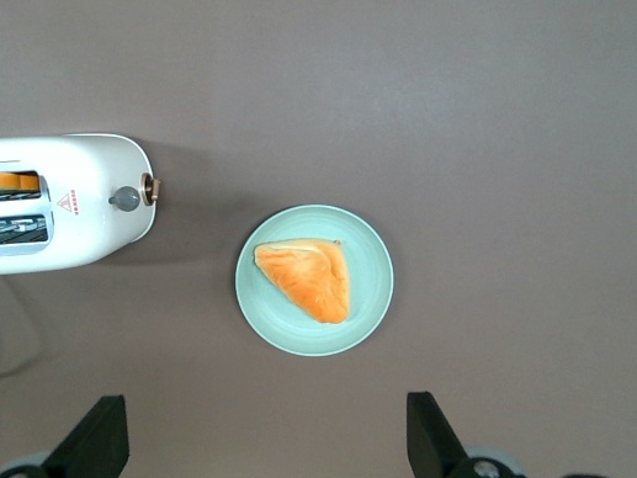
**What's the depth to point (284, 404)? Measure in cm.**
Roughly 66.2 cm from the viewpoint.

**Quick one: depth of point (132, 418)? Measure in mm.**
About 656 mm.

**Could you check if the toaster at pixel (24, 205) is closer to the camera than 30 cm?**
Nope.

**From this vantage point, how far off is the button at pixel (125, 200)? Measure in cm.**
Approximately 44.7 cm.

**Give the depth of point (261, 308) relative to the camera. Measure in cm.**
The depth is 62.1 cm.

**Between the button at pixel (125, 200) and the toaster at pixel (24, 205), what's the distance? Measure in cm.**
Around 9.5 cm.

